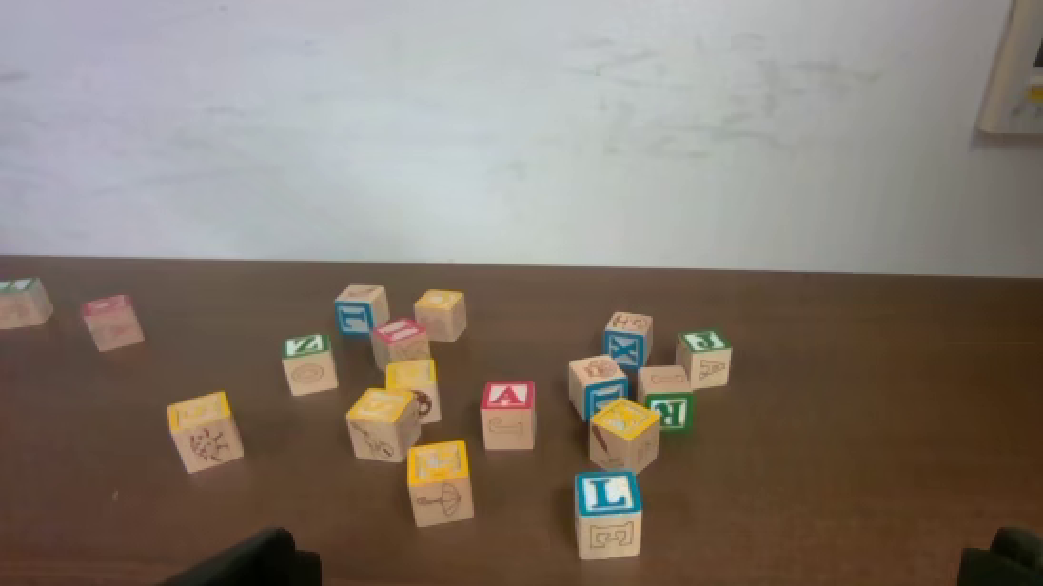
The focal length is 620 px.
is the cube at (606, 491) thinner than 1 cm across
no
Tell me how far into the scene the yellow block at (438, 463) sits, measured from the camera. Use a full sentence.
The distance between the lens and the yellow block at (438, 463) is 32.2 cm.
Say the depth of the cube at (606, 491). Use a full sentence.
In camera coordinates, the cube at (606, 491) has a depth of 30.4 cm.
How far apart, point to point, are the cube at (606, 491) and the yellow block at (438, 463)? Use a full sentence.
Going straight from the cube at (606, 491) to the yellow block at (438, 463) covers 9.0 cm.
